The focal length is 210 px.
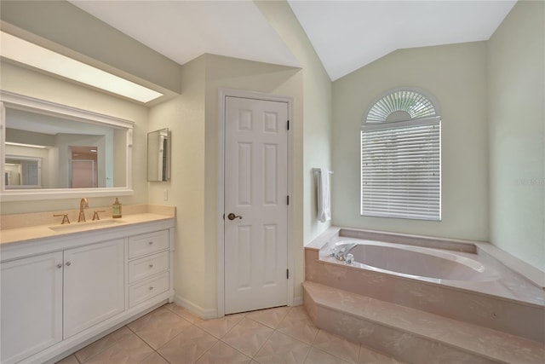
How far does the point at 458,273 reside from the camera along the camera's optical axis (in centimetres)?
218

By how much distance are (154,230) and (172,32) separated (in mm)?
1748

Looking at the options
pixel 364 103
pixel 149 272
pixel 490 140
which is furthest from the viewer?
pixel 364 103

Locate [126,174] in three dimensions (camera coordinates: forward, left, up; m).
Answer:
(2.35, 1.61, 0.08)

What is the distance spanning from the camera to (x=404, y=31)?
2.43 metres

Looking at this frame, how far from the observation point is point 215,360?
1.50 metres

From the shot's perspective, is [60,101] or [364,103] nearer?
[60,101]

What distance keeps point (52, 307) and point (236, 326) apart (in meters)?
1.31

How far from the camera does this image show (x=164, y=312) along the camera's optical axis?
6.73 feet

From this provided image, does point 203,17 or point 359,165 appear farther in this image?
point 359,165

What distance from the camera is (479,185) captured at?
8.18ft

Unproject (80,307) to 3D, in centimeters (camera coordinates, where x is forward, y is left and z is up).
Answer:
(157, 141, -92)

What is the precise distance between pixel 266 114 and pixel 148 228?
1555 mm

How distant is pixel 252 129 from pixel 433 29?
234 centimetres

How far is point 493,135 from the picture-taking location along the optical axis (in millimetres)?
2320

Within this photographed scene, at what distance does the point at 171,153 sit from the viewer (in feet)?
7.34

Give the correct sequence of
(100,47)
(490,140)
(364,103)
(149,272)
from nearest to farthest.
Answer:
(100,47), (149,272), (490,140), (364,103)

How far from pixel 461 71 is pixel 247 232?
3.11m

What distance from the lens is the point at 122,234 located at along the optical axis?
1812mm

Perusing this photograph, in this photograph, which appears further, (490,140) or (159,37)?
(490,140)

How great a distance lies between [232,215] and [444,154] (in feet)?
8.66

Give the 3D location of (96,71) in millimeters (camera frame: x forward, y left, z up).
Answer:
(1836, 1512, 952)

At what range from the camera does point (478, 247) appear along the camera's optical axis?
2.35 meters
